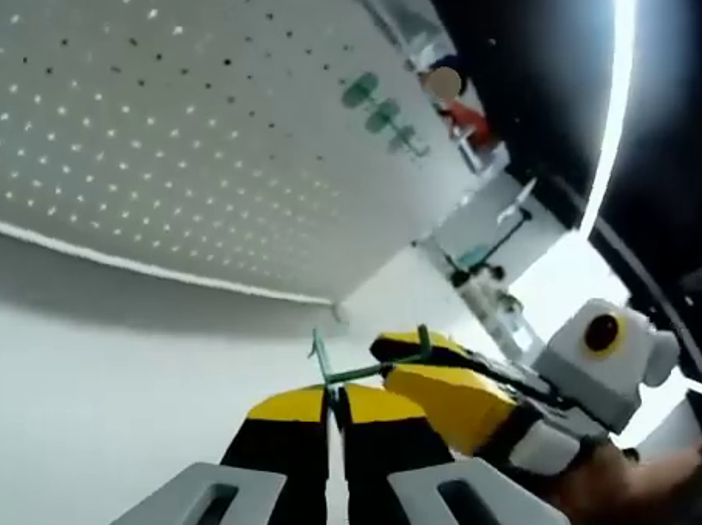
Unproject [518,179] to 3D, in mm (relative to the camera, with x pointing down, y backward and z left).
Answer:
(-1281, -4752, -2764)

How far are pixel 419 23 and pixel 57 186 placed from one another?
3173 millimetres

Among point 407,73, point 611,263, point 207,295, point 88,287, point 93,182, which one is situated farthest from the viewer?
point 611,263

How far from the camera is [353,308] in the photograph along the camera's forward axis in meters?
0.72

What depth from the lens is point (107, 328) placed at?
253 millimetres

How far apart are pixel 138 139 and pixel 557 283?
562.1 centimetres

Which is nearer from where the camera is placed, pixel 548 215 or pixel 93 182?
pixel 93 182

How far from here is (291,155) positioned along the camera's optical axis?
32.5 cm

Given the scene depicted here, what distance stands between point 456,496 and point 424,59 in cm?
309.1

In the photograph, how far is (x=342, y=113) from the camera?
314 mm

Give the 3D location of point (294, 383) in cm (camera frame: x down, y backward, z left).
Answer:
(16.6, -42.0, 7.4)

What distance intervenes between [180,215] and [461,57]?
4.01 meters

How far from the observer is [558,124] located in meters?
3.02

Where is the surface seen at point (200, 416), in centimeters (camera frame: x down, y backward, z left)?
(15.7, -27.6, 14.5)

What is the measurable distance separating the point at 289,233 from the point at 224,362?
0.18m

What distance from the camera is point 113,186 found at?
0.787ft

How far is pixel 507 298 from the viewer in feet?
12.11

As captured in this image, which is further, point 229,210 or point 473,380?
point 229,210

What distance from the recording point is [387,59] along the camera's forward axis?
11.13 inches

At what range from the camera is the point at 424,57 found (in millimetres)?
2434

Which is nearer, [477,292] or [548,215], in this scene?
[477,292]

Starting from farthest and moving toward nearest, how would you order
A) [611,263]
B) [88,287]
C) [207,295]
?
[611,263], [207,295], [88,287]

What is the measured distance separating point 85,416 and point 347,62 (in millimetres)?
392
